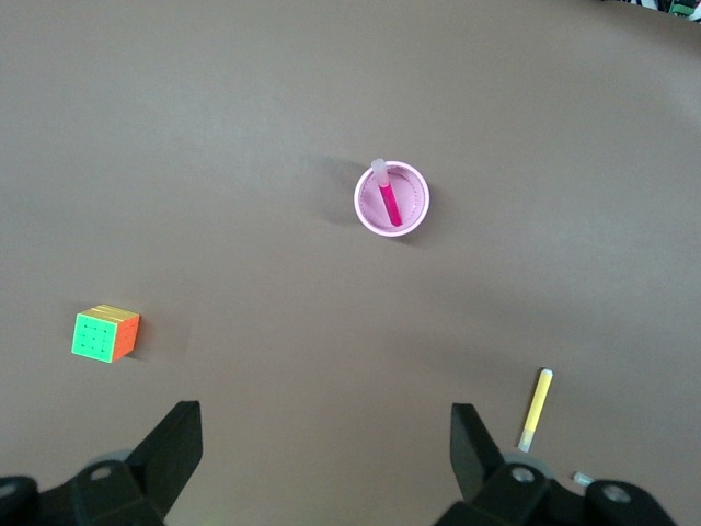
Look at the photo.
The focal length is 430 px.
From where the camera sits, does the spot at pixel 73,511 lie nearer than the spot at pixel 59,170?
Yes.
How much is the distance from the spot at pixel 375,457 to the spot at pixel 59,170?
The vector from the spot at pixel 375,457 to the spot at pixel 59,170 has a length of 63.8 centimetres.
Is the camera more than 130 centimetres away from the spot at pixel 519,224?
No.
Say how far the spot at pixel 676,435 is from the spot at pixel 275,195.
A string stretched from the spot at pixel 676,435 to the spot at pixel 275,195 would measure 69.6 centimetres.
Let me know the depth of the spot at pixel 280,439.
Relative to the camera, the spot at pixel 280,439 sits at a depth of 66.0 centimetres.
